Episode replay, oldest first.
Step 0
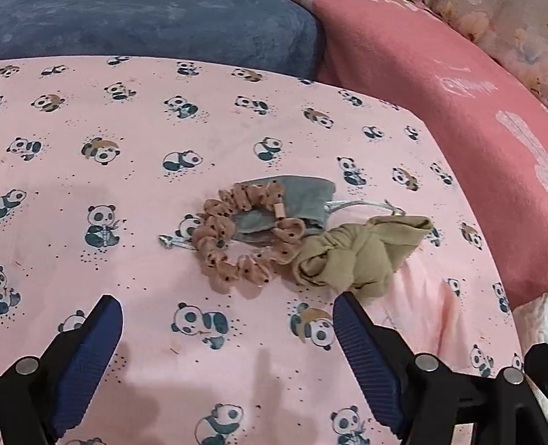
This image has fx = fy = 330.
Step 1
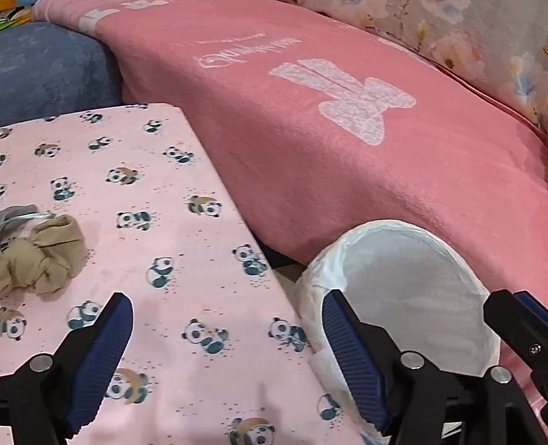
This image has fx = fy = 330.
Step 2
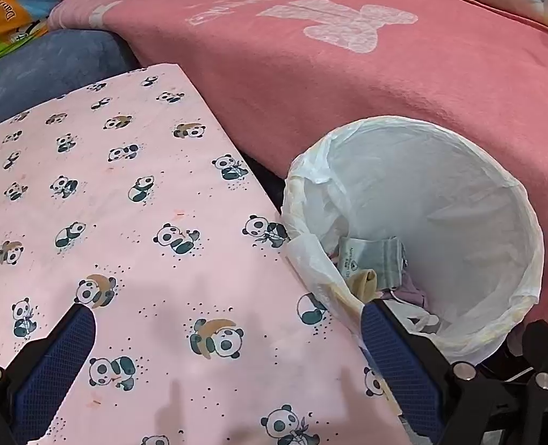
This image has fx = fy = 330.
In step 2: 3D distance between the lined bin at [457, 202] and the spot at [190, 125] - 0.319 m
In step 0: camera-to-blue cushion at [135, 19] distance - 0.409 m
